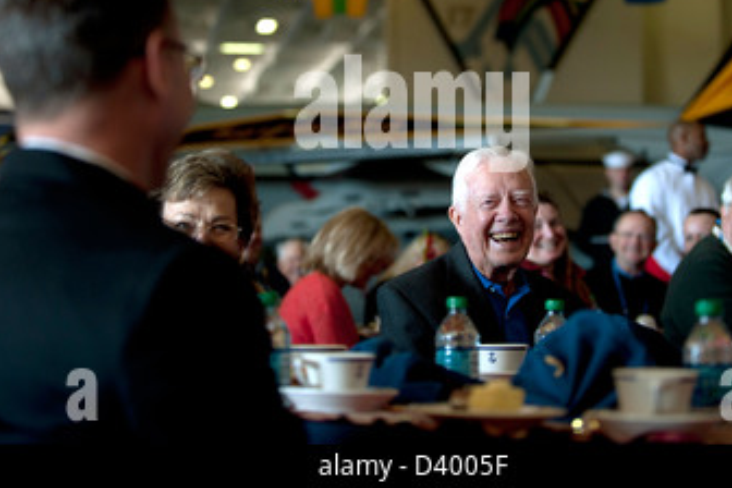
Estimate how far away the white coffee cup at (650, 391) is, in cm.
219.7
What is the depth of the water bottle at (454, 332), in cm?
337.9
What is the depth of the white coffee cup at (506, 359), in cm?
342.4
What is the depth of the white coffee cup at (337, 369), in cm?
245.5
